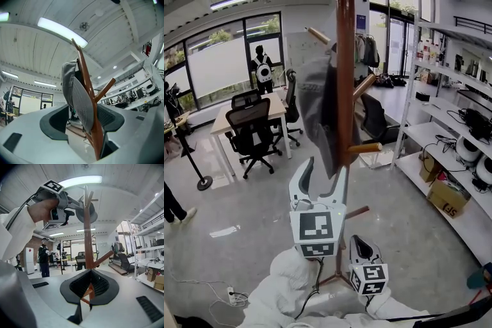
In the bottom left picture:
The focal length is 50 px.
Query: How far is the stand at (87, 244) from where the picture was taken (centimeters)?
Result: 18.1 centimeters
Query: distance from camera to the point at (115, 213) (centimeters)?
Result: 165.8 centimeters
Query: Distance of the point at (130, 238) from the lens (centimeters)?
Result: 341.5 centimeters
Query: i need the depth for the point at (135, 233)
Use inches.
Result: 30.7 inches
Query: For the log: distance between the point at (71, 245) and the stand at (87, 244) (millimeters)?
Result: 4671 millimeters
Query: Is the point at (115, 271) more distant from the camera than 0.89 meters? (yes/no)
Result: yes
